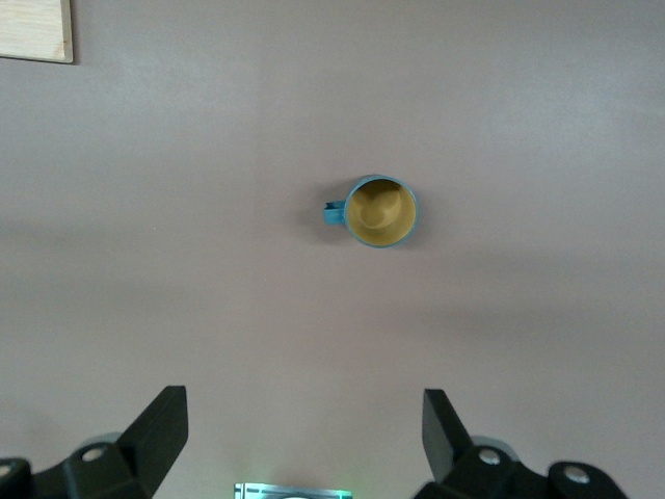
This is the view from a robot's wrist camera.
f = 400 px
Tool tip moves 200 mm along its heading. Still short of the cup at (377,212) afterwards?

yes

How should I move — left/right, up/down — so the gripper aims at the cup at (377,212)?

72 mm to the right, 67 mm up

